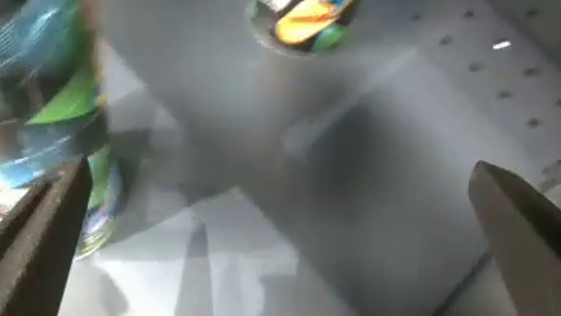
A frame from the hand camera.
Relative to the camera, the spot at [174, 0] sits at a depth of 31.4cm.
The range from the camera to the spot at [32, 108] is 11.1cm.
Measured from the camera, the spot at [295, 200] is 27.3cm away.
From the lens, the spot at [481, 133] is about 31.9cm away.
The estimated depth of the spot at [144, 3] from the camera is 30.9cm.
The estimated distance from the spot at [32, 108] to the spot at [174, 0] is 22.1cm.
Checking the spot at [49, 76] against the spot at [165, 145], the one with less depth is the spot at [49, 76].
